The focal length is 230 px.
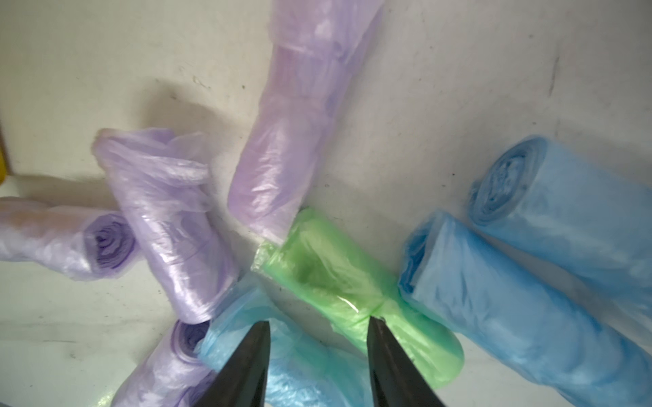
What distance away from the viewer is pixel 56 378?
20.8cm

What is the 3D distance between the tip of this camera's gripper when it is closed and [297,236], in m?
0.04

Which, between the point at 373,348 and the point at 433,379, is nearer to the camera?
the point at 373,348

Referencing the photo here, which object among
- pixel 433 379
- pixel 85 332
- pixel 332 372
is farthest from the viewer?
pixel 85 332

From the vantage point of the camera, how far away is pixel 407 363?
69 mm

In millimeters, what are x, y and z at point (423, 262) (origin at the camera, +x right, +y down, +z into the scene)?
(44, 23, 96)

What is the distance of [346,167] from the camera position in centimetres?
12.0

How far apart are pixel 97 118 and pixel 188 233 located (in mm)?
91

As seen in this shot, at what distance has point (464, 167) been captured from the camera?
0.11 meters

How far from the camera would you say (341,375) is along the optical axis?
0.13m

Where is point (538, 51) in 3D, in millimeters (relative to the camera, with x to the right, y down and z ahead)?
(92, -59, 95)

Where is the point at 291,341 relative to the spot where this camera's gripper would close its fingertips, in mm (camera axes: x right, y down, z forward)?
(-16, 22, 33)

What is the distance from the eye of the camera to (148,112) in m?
0.13

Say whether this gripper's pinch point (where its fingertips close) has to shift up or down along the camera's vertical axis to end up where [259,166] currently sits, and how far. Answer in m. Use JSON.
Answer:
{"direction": "up", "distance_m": 0.065}

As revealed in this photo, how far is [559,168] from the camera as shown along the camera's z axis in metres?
0.08

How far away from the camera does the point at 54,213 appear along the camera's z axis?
5.22 inches

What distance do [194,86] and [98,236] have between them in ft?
0.33

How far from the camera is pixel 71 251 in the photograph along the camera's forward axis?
0.12 meters

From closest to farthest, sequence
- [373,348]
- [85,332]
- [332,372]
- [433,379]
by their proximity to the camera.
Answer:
[373,348]
[433,379]
[332,372]
[85,332]

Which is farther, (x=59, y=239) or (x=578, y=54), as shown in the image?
(x=59, y=239)

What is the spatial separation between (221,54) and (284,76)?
54mm

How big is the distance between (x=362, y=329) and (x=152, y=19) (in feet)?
0.59

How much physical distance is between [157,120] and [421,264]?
155mm

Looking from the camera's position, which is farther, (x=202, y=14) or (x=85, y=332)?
(x=85, y=332)

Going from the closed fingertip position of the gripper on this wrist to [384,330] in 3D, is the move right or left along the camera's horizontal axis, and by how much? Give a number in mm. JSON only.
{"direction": "right", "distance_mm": 24}

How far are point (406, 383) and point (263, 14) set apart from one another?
146 millimetres

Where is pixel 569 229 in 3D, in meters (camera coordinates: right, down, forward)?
(0.089, 0.009, 0.081)
